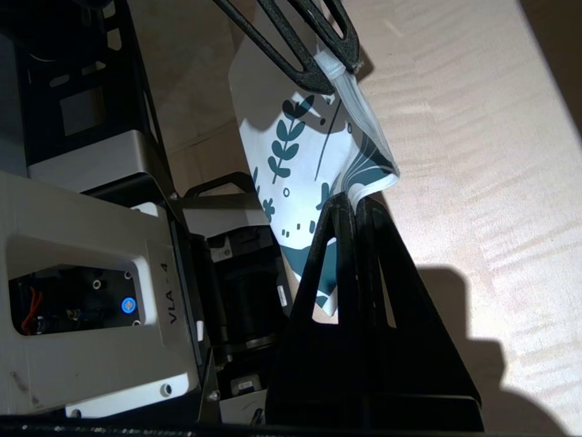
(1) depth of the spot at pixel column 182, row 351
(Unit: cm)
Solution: The depth is 38.1cm.
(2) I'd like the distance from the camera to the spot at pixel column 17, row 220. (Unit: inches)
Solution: About 9.7in from the camera.
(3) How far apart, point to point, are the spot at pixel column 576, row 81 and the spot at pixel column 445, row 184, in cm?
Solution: Around 10.4cm.
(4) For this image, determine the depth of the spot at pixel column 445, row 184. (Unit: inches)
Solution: Looks like 9.6in.
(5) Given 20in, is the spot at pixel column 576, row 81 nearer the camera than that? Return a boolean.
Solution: true
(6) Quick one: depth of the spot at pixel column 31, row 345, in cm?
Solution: It's roughly 22.9cm from the lens.
